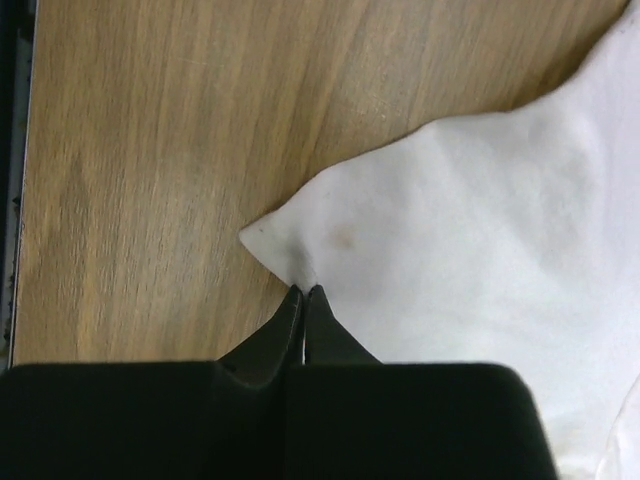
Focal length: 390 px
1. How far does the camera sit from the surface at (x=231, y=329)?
156 mm
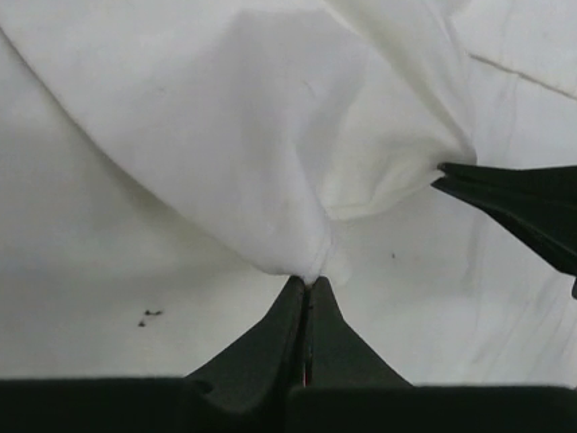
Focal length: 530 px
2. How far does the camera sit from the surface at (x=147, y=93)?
177 mm
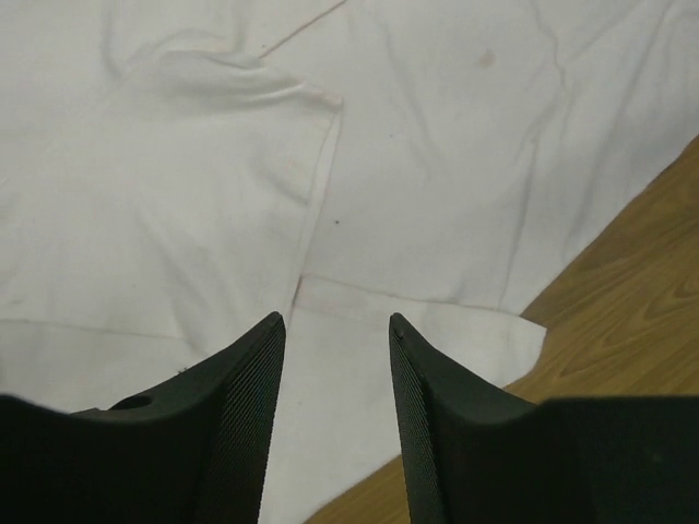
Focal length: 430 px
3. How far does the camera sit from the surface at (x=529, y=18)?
307 mm
